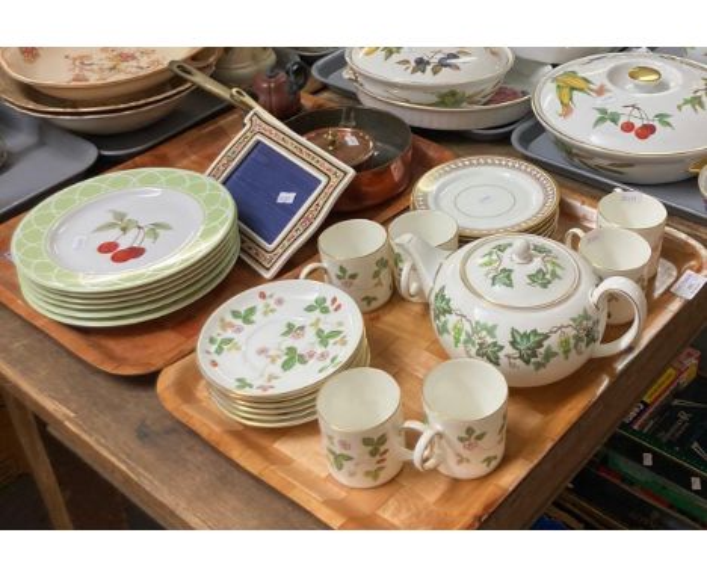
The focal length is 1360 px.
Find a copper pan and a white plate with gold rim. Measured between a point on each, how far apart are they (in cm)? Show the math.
Copper pan: pixel (379, 163), depth ≈ 160.3 cm
White plate with gold rim: pixel (280, 337), depth ≈ 135.5 cm
Difference in the image plane ≈ 22.2 cm
Depth difference = 160.3 - 135.5 = 24.8 cm
Distance = sqrt(difference in the image plane^2 + depth difference^2) = sqrt(22.2^2 + 24.8^2) = 33.3 cm
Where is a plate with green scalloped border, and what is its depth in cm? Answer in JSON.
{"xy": [123, 231], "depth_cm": 147.8}
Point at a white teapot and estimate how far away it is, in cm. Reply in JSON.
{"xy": [520, 304], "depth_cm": 126.7}
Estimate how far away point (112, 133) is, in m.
1.69
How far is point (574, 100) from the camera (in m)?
1.56
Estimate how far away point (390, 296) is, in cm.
142.4
